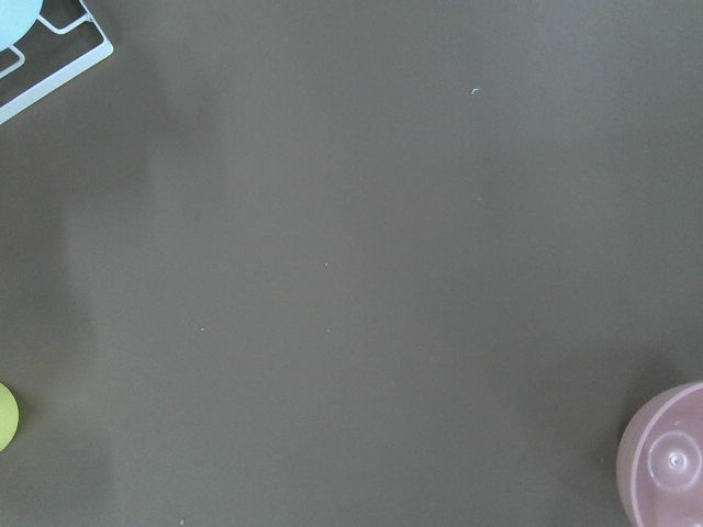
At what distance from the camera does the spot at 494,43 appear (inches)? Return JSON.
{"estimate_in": 15.7}
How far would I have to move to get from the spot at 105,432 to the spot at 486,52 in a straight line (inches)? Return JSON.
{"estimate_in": 15.8}
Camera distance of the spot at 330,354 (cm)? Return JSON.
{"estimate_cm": 37.2}
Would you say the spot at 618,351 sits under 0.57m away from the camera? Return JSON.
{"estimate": true}
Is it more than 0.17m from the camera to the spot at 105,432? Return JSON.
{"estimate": true}
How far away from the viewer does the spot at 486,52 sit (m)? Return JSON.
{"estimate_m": 0.398}
